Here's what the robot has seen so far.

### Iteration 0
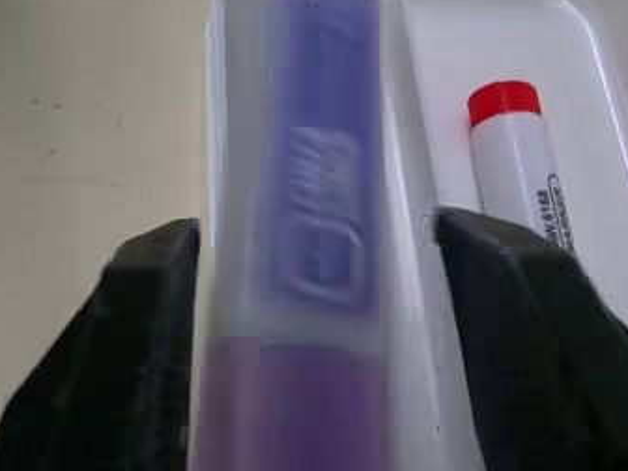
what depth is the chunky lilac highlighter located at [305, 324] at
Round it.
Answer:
Approx. 4 inches.
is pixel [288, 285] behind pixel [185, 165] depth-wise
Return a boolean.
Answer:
False

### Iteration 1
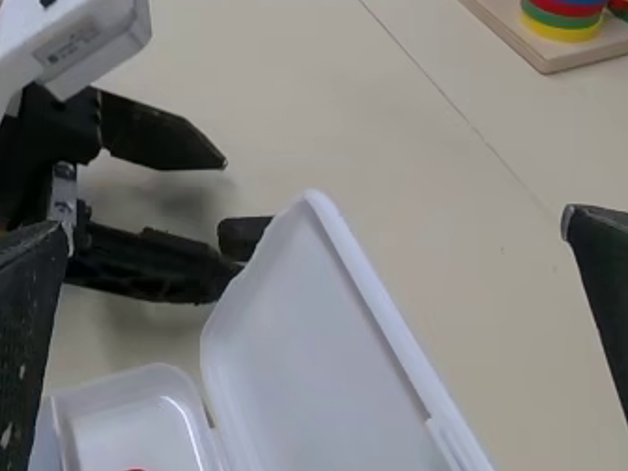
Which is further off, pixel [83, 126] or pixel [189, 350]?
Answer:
Pixel [189, 350].
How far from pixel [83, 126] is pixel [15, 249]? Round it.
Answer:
Approx. 8 inches.
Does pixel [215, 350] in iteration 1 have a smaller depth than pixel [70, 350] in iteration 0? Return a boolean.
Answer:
False
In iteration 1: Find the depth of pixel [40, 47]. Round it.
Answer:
Approx. 9 inches.
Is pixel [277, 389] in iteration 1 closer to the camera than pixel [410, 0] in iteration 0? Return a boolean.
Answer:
False
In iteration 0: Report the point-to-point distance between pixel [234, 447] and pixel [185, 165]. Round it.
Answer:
Approx. 3 inches.
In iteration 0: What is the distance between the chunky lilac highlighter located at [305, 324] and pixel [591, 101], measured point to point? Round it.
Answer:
Approx. 4 inches.
